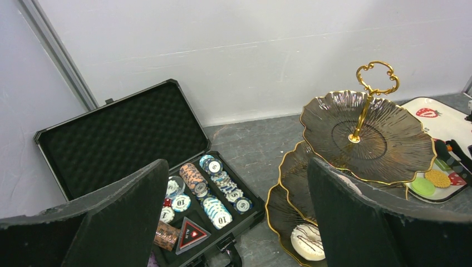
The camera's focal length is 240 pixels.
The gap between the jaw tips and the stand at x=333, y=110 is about 26.4 centimeters.
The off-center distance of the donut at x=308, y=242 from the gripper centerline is 12.2 centimeters right.
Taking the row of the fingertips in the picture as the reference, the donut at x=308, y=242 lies below it.
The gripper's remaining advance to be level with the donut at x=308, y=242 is 3.9 centimeters.
